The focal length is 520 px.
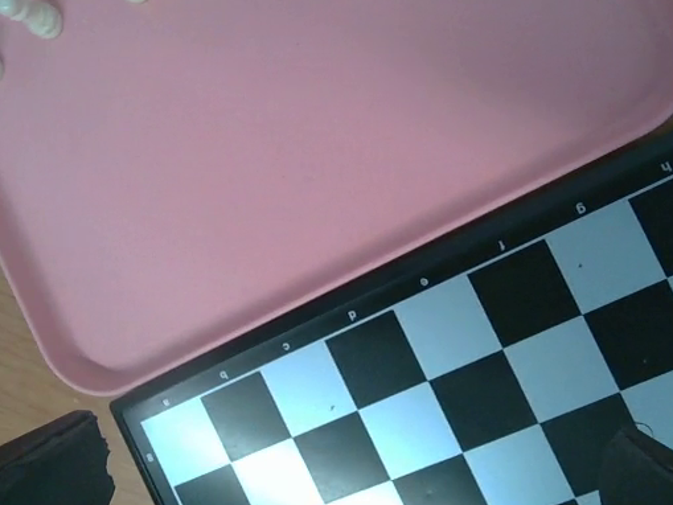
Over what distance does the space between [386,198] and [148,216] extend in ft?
0.366

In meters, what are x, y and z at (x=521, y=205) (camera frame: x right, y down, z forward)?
(0.070, -0.018, 0.194)

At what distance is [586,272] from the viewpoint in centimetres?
18.7

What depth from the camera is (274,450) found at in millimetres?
219

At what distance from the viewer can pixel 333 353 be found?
0.692ft

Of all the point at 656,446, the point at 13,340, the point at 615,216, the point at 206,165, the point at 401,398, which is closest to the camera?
the point at 656,446

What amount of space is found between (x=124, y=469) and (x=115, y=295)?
87mm

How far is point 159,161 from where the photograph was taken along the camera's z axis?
241 millimetres

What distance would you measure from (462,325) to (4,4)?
234 mm

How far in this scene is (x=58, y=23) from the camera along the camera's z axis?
0.247m

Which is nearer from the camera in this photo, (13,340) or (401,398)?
(401,398)

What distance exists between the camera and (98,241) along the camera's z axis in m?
0.250

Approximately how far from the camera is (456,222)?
200 millimetres

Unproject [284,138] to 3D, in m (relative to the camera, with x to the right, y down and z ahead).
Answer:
(-0.022, -0.049, 0.226)

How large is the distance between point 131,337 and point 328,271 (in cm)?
10.3

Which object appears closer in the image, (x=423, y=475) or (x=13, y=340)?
(x=423, y=475)

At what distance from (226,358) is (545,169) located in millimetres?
152

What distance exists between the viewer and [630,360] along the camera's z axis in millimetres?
185

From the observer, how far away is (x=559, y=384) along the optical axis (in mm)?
191

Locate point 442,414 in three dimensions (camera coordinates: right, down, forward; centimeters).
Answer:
(4.2, 6.4, 20.2)

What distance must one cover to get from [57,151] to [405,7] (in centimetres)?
17.5

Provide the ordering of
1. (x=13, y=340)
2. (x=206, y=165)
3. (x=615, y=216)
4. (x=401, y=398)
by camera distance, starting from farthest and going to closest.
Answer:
1. (x=13, y=340)
2. (x=206, y=165)
3. (x=401, y=398)
4. (x=615, y=216)

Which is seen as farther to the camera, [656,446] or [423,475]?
[423,475]
